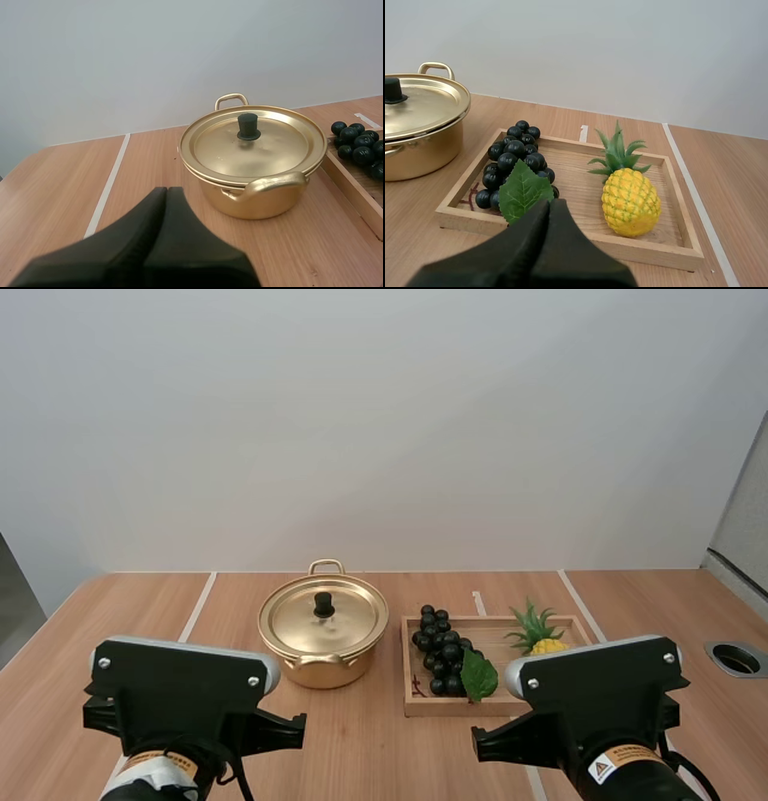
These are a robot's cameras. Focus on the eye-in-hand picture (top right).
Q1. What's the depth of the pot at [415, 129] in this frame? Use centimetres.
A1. about 24.4cm

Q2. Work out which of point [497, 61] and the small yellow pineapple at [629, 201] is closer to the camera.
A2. the small yellow pineapple at [629, 201]

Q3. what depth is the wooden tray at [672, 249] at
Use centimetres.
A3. about 22.0cm

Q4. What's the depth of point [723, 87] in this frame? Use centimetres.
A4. about 43.4cm

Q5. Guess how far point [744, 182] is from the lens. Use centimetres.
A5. about 35.8cm

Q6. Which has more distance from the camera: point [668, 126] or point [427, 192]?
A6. point [668, 126]

